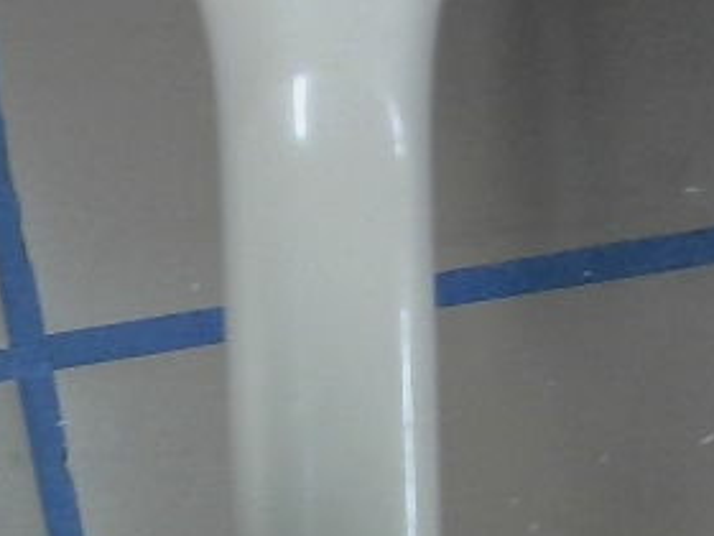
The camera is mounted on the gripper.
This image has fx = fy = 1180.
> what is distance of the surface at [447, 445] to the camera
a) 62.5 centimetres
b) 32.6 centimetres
b) 32.6 centimetres
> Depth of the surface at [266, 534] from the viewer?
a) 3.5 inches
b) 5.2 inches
b) 5.2 inches
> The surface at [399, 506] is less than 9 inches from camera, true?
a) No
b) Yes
b) Yes
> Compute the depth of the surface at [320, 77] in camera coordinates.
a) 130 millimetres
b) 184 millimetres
a) 130 millimetres
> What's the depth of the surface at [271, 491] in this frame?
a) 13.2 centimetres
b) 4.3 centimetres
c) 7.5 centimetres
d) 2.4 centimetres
a) 13.2 centimetres
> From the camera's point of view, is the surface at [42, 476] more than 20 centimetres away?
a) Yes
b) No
a) Yes
